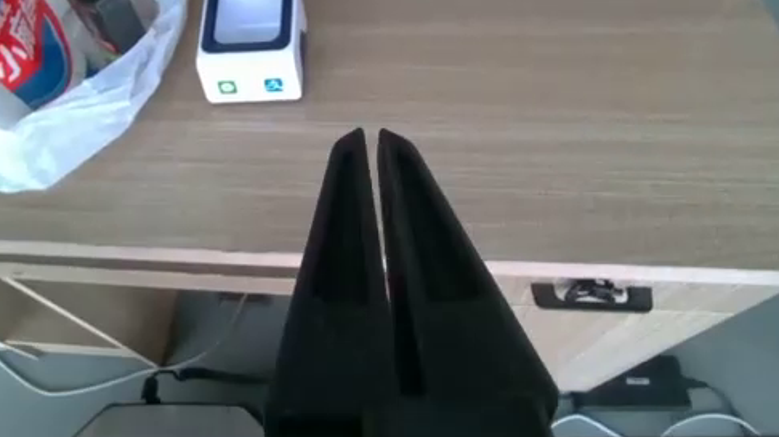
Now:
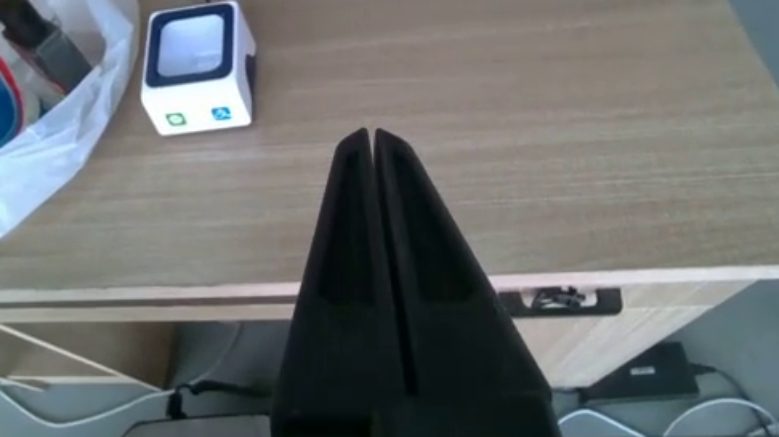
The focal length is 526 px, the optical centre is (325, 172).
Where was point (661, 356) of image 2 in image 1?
[657, 368]
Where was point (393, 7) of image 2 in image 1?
out of view
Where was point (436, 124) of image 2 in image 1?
[484, 113]
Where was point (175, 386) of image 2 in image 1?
[173, 363]
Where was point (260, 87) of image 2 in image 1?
[310, 64]
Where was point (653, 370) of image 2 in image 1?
[647, 381]
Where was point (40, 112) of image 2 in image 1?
[87, 69]
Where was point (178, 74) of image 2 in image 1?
[235, 42]
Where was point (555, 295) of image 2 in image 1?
[592, 287]
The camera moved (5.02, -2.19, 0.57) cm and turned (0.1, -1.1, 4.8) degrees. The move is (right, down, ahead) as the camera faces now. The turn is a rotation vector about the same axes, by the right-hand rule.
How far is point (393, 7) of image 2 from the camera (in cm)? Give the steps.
Match in image 1: out of view, so can't triangulate
Depth by eye ≈ 57.4 cm
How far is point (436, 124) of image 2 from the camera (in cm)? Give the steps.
Match in image 1: (484, 113)
Lens distortion: small
With the camera's turn undone = (484, 113) rotated by (-0.1, 1.1, -4.8) degrees = (490, 100)
Disparity in x = 490 - 436 = 54 px
Pixels from centre = 490 - 325 = 165 px
Depth = (focal length × move right - pixels from centre × move ahead) / disparity = (526 × 5.02 - 165 × 0.57) / 54 = (2640.52 - 94.05) / 54 = 2546.47 / 54 = 47.2 cm
